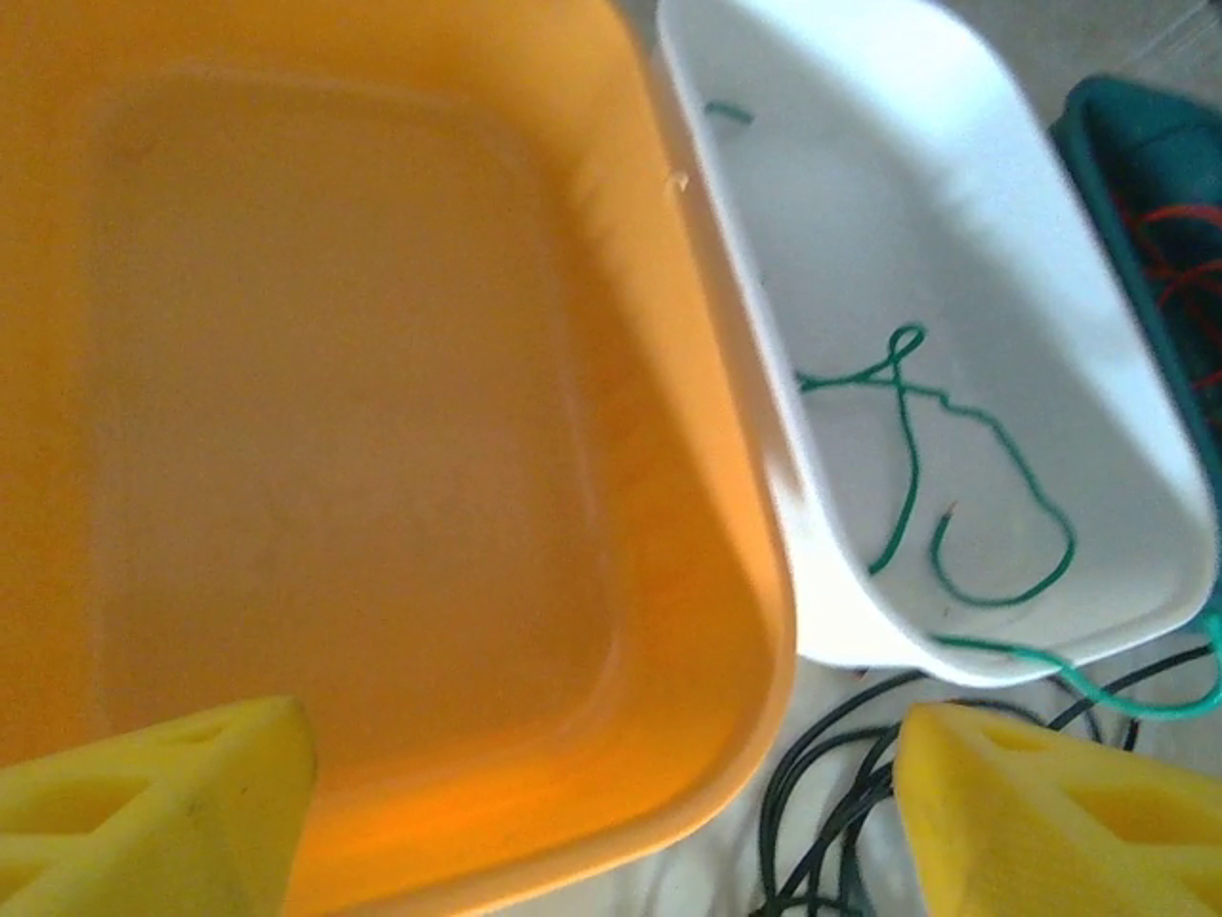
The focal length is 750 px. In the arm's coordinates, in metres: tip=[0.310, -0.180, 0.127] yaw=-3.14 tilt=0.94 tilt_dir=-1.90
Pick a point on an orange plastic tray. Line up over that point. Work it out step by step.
Orange plastic tray: pixel (375, 440)
Going straight down, the gripper lands at: (423, 762)
Error right in the image ≈ -0.022 m
Error up in the image ≈ 0.083 m
Image right, in the arm's axes = (cos(yaw), sin(yaw)) = (cos(-3.14), sin(-3.14)) = (-1.000, -0.002)
Image up, in the arm's axes = (-sin(yaw), cos(yaw)) = (0.002, -1.000)
Move = error right × image right + error up × image up = -0.022 × (-1.000, -0.002) + 0.083 × (0.002, -1.000) = (0.022, -0.083) m
Target = tip + move = (0.310, -0.180) + (0.022, -0.083) = (0.332, -0.263) m
Distance to move = √(0.022² + (-0.083)²) = 0.086 m
Lined up before the move (within 0.02 m)? 0.086 ≥ 0.02, so no
